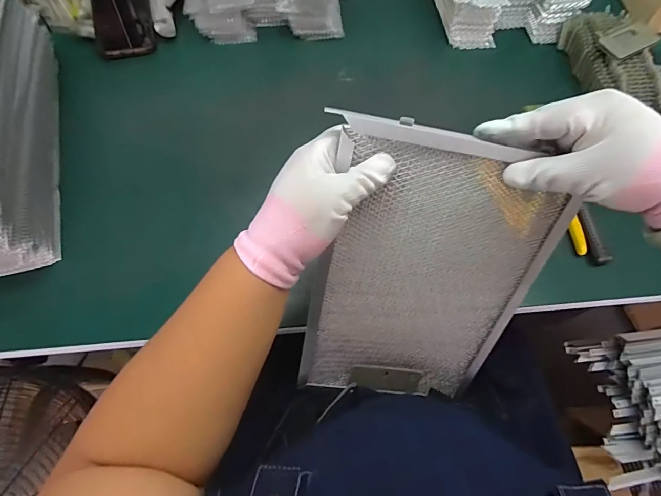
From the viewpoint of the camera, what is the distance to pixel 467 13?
0.597m

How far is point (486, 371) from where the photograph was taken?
50.3 centimetres

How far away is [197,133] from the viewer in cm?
60.8

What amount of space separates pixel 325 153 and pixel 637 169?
8.09 inches

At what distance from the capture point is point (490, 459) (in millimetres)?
340

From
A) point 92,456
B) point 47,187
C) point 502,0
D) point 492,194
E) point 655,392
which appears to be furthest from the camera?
point 502,0

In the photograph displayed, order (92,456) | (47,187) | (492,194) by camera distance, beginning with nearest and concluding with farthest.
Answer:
(92,456) → (492,194) → (47,187)

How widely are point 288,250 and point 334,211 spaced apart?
0.044 m

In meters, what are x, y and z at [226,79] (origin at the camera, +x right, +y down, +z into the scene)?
(-0.162, -0.263, 0.623)

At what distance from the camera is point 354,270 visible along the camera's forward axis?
0.378 m

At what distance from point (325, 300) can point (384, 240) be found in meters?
0.091

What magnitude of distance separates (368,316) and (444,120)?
1.122 feet

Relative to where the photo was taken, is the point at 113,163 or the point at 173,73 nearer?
the point at 113,163

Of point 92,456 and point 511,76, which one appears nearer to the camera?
point 92,456

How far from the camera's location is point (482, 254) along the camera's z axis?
0.362 m

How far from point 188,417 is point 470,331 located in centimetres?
29.6

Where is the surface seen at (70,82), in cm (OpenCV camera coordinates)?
(-36.6, -23.3, 56.2)

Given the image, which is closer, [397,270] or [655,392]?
[397,270]

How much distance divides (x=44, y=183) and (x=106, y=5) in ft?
1.383

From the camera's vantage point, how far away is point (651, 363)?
1.776 feet

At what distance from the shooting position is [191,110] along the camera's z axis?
1.988 feet

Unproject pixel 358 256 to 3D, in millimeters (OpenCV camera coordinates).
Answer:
(26, 8, 368)

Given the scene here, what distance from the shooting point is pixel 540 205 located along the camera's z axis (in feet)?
1.086
